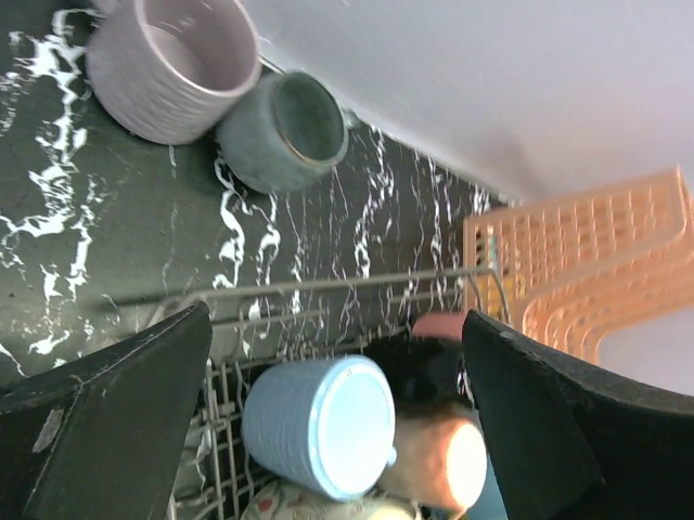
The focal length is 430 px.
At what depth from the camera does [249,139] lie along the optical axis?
33.0cm

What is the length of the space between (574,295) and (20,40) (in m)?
0.679

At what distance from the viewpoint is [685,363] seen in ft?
2.350

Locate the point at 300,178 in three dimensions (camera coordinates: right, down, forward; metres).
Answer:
(-0.031, -0.069, 0.344)

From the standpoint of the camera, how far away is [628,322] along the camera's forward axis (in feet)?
2.451

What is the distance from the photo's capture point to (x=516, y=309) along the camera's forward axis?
0.578 meters

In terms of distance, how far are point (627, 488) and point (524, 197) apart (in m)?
0.830

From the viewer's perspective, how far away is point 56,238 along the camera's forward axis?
0.280 meters

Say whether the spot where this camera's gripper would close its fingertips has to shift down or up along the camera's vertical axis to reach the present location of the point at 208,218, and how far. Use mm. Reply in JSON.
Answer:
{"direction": "up", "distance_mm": 57}

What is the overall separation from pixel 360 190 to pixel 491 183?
0.346m

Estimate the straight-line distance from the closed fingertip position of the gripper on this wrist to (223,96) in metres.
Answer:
0.207

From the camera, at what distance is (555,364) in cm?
9.1

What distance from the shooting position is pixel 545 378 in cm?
8.7

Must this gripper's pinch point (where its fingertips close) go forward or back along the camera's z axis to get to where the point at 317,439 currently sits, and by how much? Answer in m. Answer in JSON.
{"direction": "forward", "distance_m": 0.134}

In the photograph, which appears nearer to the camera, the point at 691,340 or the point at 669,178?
the point at 669,178

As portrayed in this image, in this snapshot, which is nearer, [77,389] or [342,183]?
[77,389]

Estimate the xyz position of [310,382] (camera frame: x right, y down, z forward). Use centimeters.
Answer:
(-2.0, 8.6, 30.5)

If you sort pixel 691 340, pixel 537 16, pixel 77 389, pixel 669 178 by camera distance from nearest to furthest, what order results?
pixel 77 389, pixel 537 16, pixel 669 178, pixel 691 340

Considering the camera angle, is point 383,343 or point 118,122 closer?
point 118,122

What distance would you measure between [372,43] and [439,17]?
7.0cm

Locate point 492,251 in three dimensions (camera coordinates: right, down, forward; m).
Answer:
(0.228, -0.017, 0.629)

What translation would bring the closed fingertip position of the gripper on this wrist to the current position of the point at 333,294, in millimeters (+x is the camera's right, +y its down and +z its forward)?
(-4, 14, 303)

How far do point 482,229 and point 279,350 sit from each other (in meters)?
0.400

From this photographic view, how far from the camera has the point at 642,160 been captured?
695mm

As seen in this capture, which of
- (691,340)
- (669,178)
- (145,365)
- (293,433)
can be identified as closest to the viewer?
(145,365)

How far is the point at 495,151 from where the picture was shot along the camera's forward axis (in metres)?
0.655

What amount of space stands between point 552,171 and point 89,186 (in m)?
0.700
